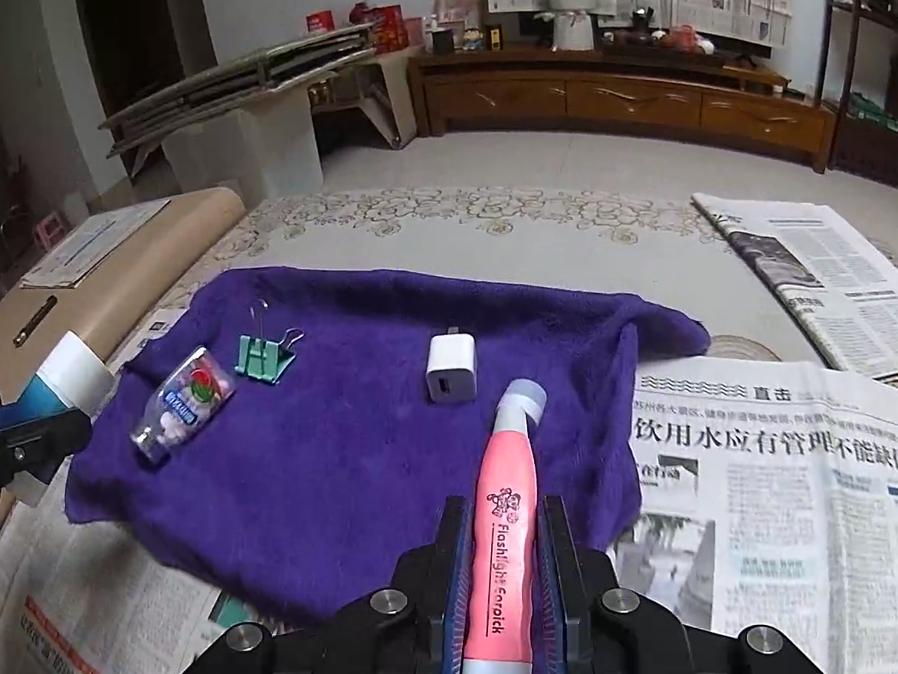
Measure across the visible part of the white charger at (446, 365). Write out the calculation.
Real size ≈ 2.6 cm
Opposite edges: (427, 365), (474, 365)
Size in pixels = 474 - 427 = 47 px
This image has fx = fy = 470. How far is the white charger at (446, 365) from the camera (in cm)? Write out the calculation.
Distance = focal length · real size / size in pixels = 470 · 2.6 / 47 = 26.0 cm
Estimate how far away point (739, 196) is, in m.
1.33
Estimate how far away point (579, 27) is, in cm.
142.8
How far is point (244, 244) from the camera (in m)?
0.45
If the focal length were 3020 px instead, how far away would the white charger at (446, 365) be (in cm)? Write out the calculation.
Distance = focal length · real size / size in pixels = 3020 · 2.6 / 47 = 167.1 cm
